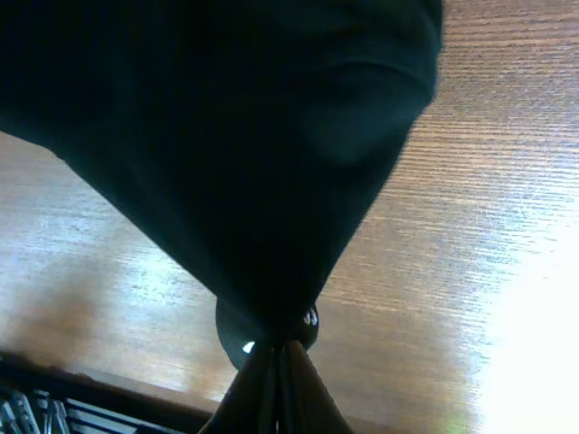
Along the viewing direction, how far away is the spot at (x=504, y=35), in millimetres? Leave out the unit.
177
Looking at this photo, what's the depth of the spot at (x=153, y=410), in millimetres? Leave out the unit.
358
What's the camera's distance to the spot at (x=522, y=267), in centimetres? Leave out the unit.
21.2
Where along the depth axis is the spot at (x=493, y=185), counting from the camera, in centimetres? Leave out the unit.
20.1
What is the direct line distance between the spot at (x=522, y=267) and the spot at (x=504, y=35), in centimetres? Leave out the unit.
11.7
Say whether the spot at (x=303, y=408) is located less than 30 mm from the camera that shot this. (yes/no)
No.
